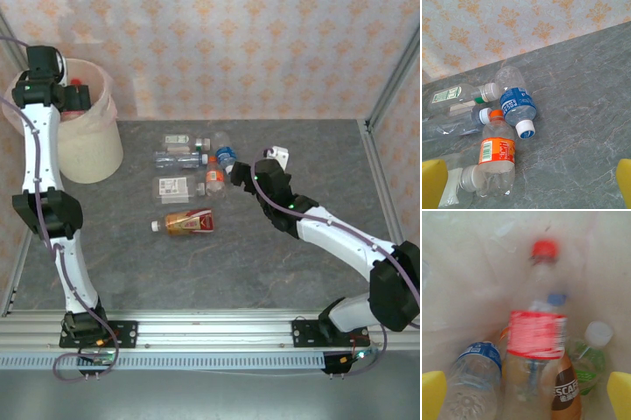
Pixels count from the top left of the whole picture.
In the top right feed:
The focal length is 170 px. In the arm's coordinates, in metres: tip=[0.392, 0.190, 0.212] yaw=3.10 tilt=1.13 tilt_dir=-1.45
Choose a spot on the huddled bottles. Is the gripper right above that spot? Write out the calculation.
Huddled bottles: pixel (516, 105)
Where the gripper would land: (577, 205)
Error right in the image ≈ -0.072 m
Error up in the image ≈ 0.149 m
Image right, in the arm's axes = (cos(yaw), sin(yaw)) = (cos(3.10), sin(3.10)) = (-0.999, 0.042)
Image up, in the arm's axes = (-sin(yaw), cos(yaw)) = (-0.042, -0.999)
Move = error right × image right + error up × image up = -0.072 × (-0.999, 0.042) + 0.149 × (-0.042, -0.999) = (0.066, -0.152) m
Target = tip + move = (0.392, 0.190) + (0.066, -0.152) = (0.458, 0.038) m
Distance to move = √(0.066² + (-0.152)²) = 0.166 m
Lined up (within 0.02 m)? 0.166 ≥ 0.02, so no
